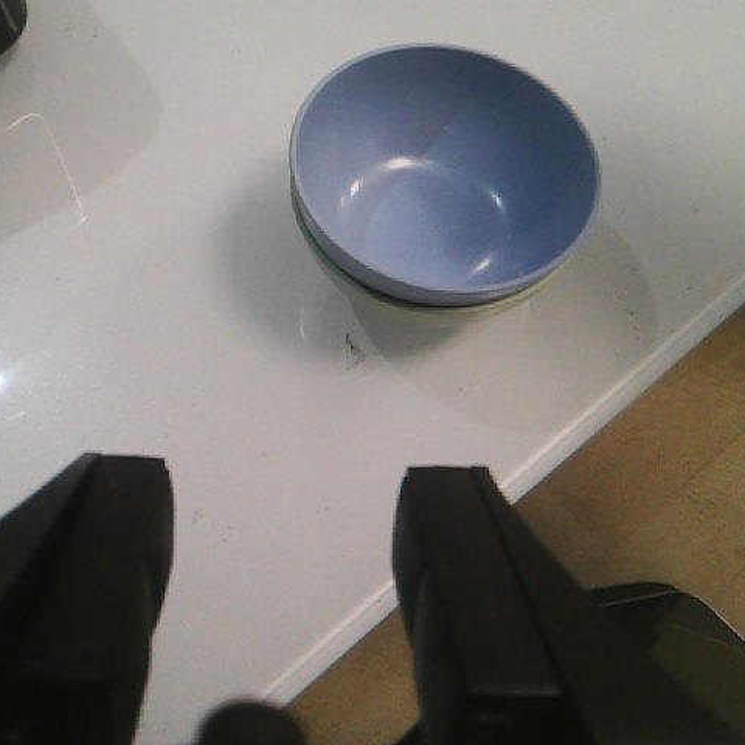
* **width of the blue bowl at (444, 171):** 0.128 m
